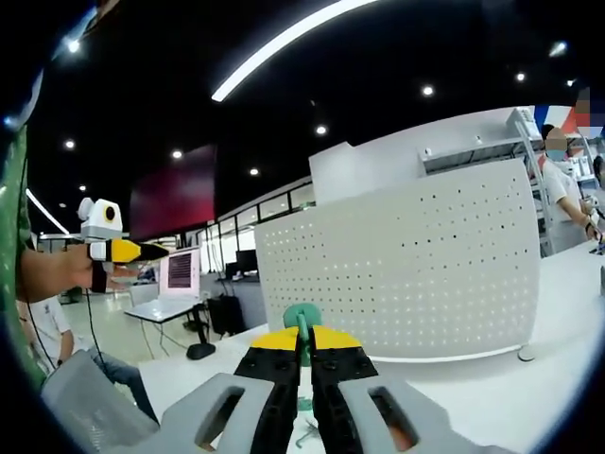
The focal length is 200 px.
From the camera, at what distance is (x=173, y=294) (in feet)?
2.532

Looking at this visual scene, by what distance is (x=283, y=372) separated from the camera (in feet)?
0.200

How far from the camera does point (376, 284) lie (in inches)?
14.95

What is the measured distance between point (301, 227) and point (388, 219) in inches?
8.49

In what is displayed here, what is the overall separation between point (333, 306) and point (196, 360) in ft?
1.384

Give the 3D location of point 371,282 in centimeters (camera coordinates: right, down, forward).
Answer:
(13.4, 9.9, 38.7)

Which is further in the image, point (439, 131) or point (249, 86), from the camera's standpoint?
point (439, 131)

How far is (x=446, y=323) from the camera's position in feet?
0.939

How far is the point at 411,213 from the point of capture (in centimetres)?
33.5

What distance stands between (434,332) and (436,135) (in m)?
2.901

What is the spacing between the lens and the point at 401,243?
0.350 m

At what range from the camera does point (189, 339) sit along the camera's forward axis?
2.134 m

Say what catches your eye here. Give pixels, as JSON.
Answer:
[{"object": "green hook", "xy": [302, 318]}]

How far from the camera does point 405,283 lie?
13.55 inches

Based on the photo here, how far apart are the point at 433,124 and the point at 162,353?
4676 mm

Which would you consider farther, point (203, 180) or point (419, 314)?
point (203, 180)

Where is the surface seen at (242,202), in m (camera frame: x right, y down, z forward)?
(-1.715, -0.848, 5.207)

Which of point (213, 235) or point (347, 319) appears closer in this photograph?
point (347, 319)
